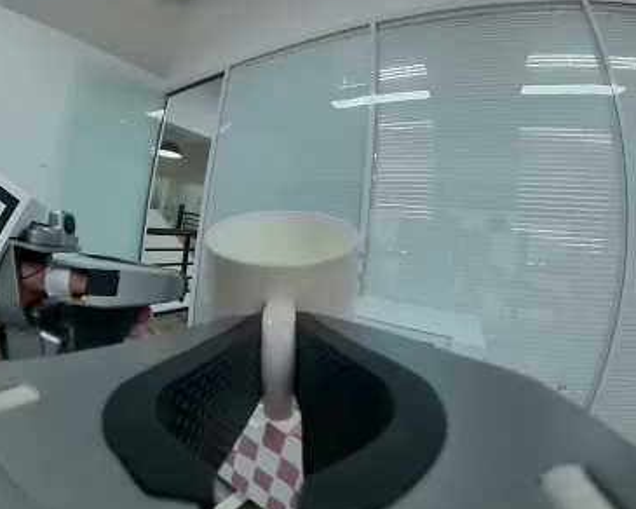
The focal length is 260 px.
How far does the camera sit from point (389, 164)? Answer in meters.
1.230 m, roughly.
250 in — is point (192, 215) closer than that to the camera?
Yes
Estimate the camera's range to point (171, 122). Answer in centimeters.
It's roughly 239.3 cm from the lens.
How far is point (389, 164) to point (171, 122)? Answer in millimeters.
That's roughly 2513 mm.
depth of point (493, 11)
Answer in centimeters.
About 88.2 cm from the camera.
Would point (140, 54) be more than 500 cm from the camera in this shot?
No
